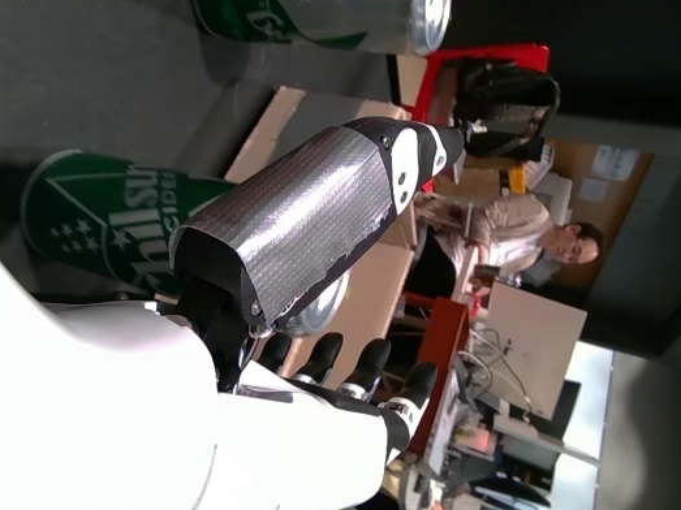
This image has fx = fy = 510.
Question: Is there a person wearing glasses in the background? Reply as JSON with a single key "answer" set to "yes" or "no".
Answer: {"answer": "yes"}

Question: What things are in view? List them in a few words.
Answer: Robot hand, cans, cardboard box, person, backpack, cables

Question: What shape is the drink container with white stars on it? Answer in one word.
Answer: Cylindrical

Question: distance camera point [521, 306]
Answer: 6.3 ft

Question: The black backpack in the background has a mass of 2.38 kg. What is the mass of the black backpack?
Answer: The black backpack has a mass of 2.38 kg.

